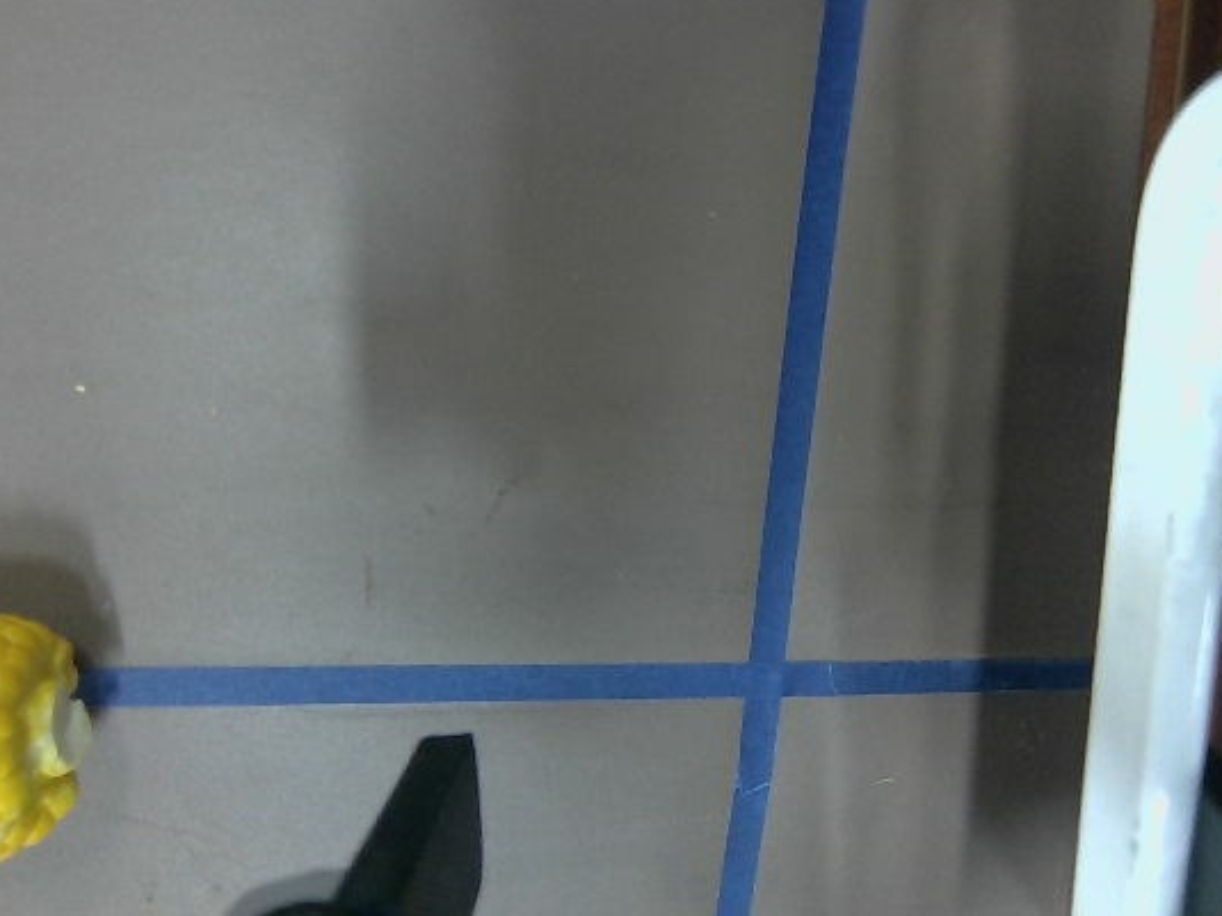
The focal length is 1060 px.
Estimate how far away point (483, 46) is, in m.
0.228
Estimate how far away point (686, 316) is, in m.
0.251
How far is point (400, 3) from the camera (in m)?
0.223
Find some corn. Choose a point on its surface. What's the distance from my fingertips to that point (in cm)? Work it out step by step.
Where the fingertips would meet: at (794, 751), depth ≈ 16.0 cm
Corn: at (33, 732), depth ≈ 20.6 cm
Forward = object depth − fingertip depth = 20.6 − 16.0 = 4.6 cm
Right of the fingertips ≈ -14.5 cm
Down from the fingertips ≈ 1.3 cm
Distance = √(forward² + right² + down²) = √(4.6² + (-14.5)² + 1.3²) = 15.3 cm
